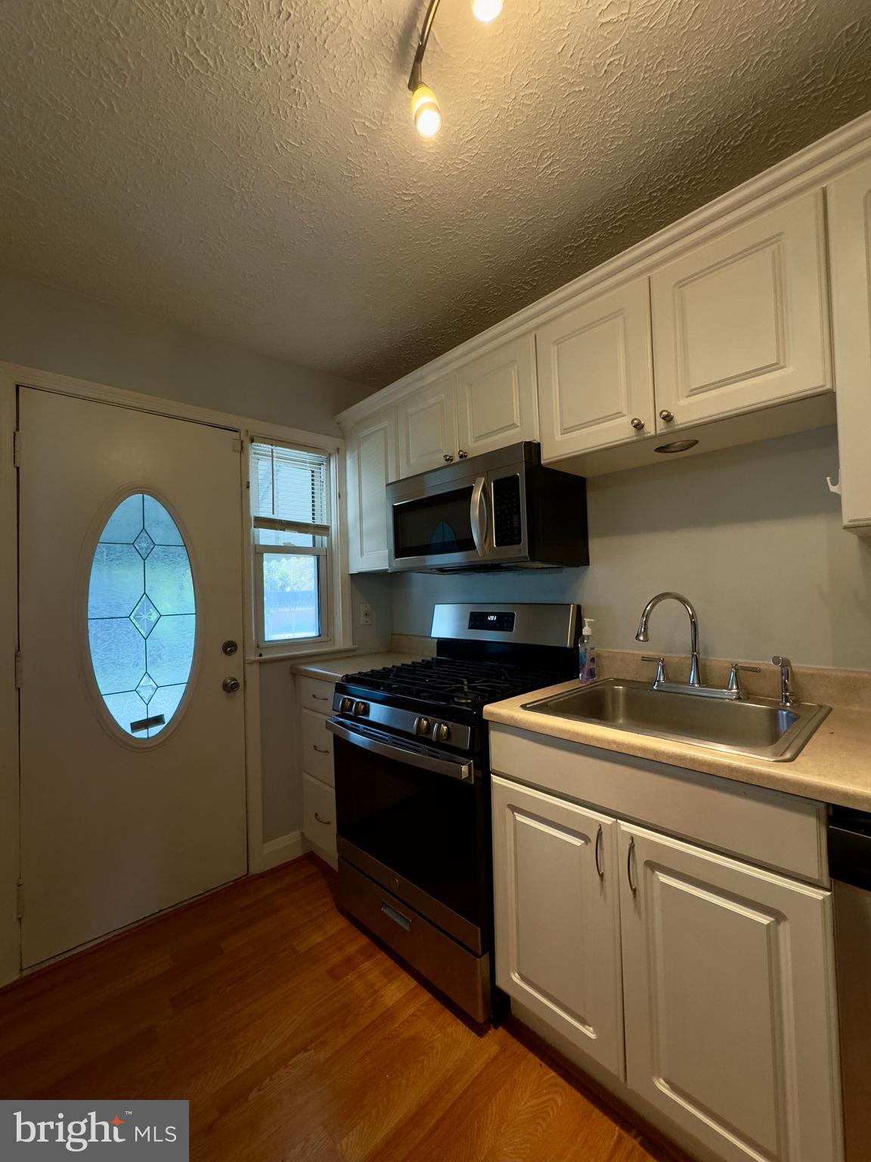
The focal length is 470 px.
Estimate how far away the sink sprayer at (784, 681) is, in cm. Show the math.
Opposite edges: (779, 656), (790, 706)
True size ≈ 14.0 cm
Size in the image = √((790 - 779)² + (706 - 656)²) = 51 px
Depth = focal length · true size / size in the image = 470 · 14.0 / 51 = 129.0 cm
